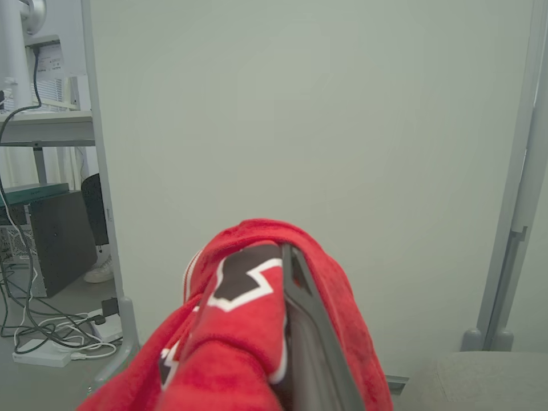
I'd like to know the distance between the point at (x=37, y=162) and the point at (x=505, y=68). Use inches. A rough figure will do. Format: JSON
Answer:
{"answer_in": 67}
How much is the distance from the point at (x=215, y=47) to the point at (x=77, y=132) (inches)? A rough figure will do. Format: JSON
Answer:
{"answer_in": 17}
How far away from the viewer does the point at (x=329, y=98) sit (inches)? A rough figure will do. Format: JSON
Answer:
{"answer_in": 24}
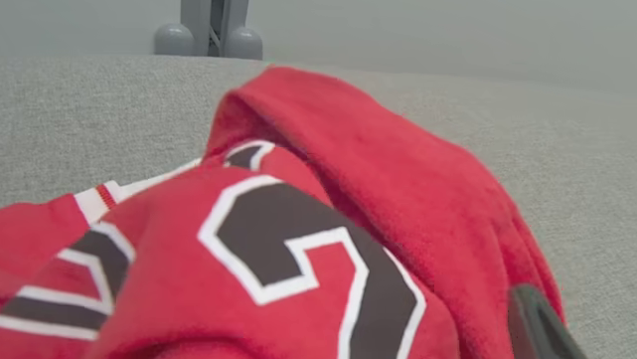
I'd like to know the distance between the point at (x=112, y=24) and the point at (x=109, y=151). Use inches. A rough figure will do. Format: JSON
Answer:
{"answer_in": 15}
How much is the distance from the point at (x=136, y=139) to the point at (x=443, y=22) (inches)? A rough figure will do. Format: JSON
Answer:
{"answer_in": 22}
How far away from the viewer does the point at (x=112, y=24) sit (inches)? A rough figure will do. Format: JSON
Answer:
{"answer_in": 22}
